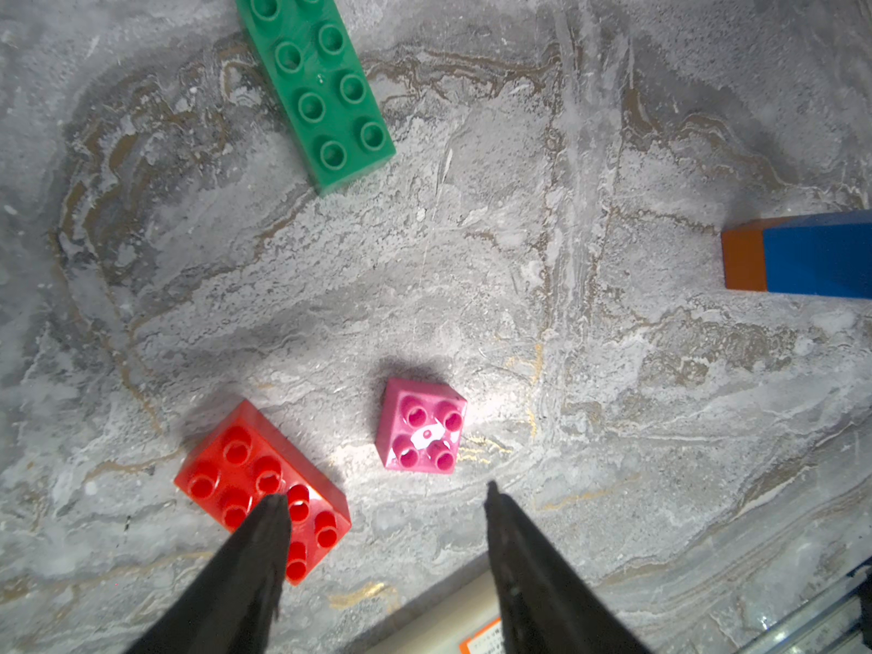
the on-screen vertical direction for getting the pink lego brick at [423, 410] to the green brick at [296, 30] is up
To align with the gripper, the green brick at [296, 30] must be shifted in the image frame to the right.
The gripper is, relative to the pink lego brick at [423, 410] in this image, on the left.
